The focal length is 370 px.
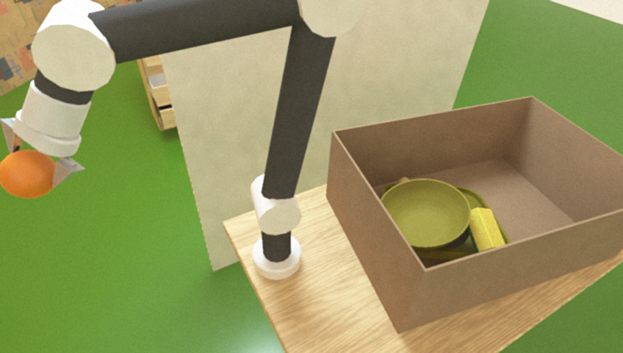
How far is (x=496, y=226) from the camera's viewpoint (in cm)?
80.4

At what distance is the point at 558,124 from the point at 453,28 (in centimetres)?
60.5

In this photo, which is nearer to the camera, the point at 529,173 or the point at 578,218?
the point at 578,218

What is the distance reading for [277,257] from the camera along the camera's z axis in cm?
78.7

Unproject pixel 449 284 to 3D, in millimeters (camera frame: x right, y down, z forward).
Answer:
(246, 193, 652)

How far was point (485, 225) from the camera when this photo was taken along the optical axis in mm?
775

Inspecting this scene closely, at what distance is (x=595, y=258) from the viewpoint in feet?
2.767

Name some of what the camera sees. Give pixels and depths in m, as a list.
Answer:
- sponge (484, 230): 0.773 m
- bowl (427, 212): 0.849 m

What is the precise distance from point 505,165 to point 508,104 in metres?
0.219

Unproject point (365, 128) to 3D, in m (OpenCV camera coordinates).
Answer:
(0.130, -0.116, 0.882)

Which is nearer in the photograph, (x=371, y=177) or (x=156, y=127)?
(x=371, y=177)

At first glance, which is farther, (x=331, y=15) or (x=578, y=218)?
(x=578, y=218)

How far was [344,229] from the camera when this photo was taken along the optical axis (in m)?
0.907

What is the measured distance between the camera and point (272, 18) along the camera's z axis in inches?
18.15

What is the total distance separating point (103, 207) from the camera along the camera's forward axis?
5.868 feet

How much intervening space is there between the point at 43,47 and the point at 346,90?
99.1 centimetres

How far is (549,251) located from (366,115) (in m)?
0.854

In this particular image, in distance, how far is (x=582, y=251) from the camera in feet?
2.553
